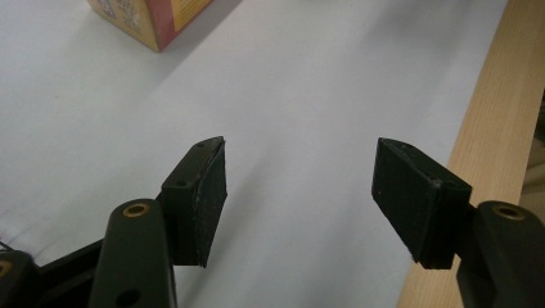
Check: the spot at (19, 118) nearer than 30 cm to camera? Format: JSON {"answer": true}
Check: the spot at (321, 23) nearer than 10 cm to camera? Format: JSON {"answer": false}
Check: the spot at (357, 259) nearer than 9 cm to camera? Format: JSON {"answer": false}
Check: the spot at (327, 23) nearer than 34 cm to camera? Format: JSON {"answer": true}
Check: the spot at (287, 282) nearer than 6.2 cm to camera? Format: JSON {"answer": false}
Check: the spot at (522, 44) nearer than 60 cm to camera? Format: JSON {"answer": true}
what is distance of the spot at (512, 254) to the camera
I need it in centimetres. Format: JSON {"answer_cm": 5.6}
